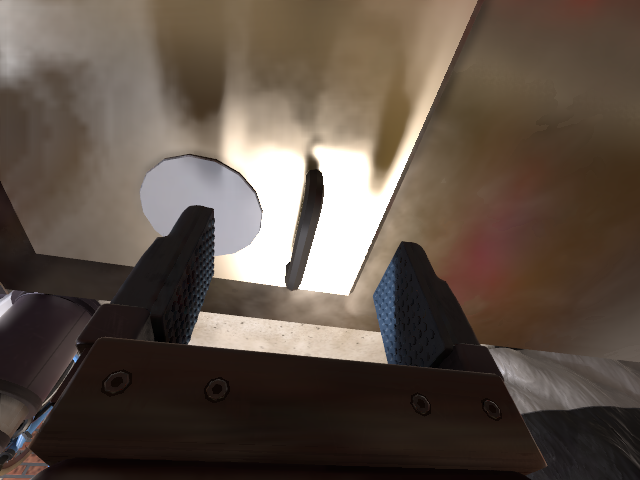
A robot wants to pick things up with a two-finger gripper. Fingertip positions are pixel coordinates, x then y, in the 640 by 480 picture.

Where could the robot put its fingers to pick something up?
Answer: [[275, 224], [328, 233]]

